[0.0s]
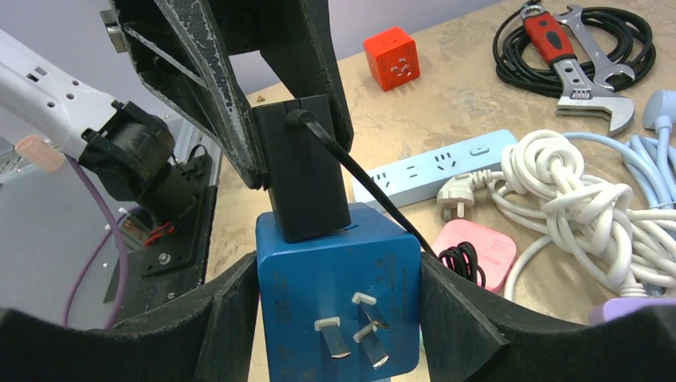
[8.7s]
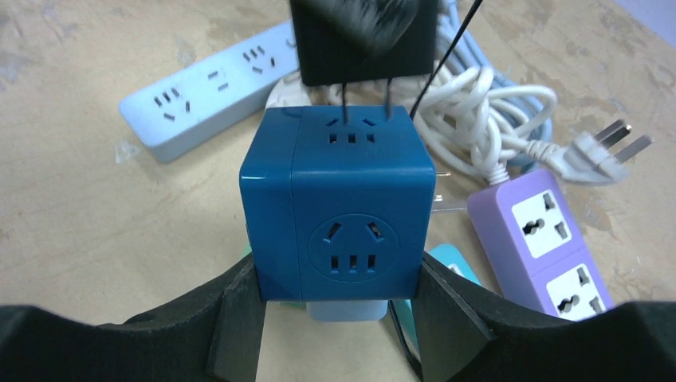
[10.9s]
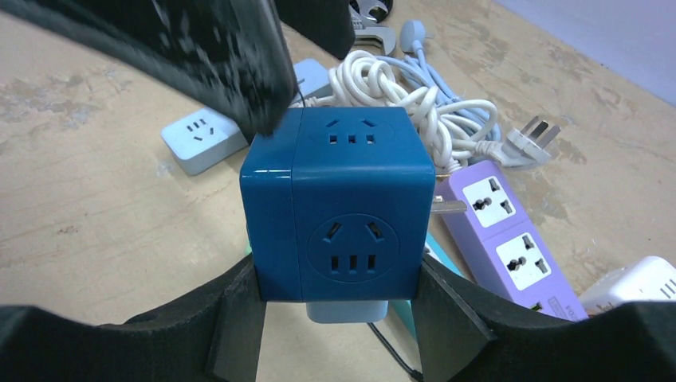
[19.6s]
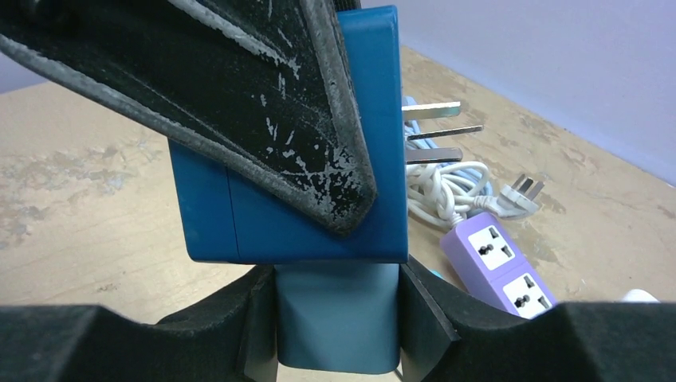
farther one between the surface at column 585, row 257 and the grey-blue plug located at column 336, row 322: the surface at column 585, row 257
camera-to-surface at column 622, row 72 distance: 0.496 metres
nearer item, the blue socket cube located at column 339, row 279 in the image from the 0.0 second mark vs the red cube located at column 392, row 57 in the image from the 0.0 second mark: the blue socket cube
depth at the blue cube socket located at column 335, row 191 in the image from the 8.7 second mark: 0.103 metres
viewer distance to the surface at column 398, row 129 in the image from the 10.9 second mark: 0.124 metres
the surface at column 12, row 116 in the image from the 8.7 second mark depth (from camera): 0.237 metres
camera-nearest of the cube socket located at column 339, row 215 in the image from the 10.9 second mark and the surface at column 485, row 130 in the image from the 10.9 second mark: the cube socket located at column 339, row 215 in the image from the 10.9 second mark
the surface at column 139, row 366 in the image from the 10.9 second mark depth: 0.052 metres
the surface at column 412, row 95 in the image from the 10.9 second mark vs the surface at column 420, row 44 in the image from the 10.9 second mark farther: the surface at column 420, row 44 in the image from the 10.9 second mark
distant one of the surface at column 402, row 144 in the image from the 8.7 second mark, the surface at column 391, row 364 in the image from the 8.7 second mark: the surface at column 391, row 364 in the image from the 8.7 second mark
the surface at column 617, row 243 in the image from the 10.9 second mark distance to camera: 0.320 metres
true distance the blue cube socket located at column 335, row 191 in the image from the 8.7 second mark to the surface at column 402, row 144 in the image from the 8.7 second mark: 0.029 metres
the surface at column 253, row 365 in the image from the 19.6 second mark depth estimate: 0.087 metres
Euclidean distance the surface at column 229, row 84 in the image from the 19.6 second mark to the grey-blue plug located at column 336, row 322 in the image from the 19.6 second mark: 0.074 metres
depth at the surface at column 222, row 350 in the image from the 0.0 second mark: 0.090 metres
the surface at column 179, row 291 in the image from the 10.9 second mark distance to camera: 0.259 metres
